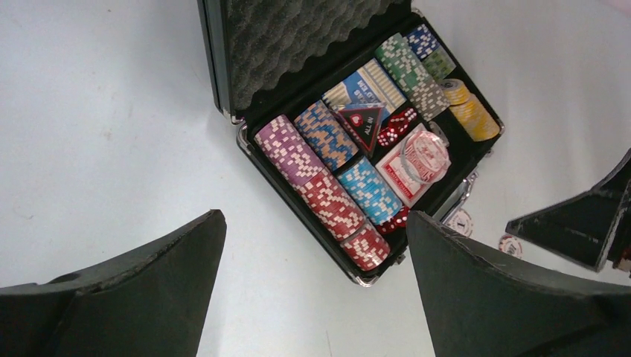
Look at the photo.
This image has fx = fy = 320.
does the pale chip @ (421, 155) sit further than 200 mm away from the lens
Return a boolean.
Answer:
true
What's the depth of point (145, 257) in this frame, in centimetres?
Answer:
8.9 cm
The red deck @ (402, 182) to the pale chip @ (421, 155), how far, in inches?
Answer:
1.7 in
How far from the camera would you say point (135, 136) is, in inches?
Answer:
12.0 in
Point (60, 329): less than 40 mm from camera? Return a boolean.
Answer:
false
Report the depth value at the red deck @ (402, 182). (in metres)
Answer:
0.369 m
